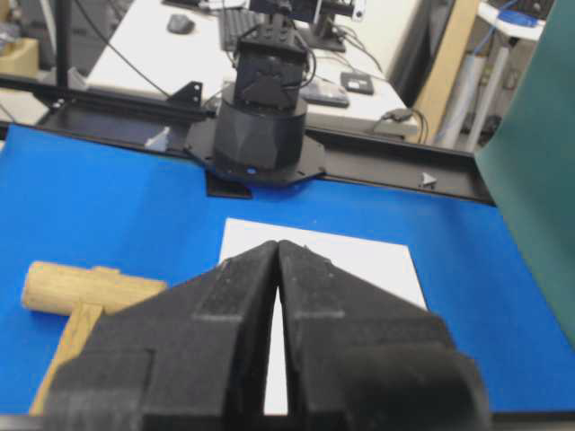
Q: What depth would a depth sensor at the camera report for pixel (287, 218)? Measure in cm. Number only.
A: 68.0
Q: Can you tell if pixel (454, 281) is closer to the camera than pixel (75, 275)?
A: no
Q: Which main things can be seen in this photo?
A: A wooden mallet, a white sheet on a blue surface, dark gripper fingers, a black robot arm base, and a green object at the right edge are in view.
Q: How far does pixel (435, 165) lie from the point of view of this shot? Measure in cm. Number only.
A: 90.3
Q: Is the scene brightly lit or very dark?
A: Brightly lit
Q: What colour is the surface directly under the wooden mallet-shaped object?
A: Blue
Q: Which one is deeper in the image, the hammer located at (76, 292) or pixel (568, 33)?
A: pixel (568, 33)
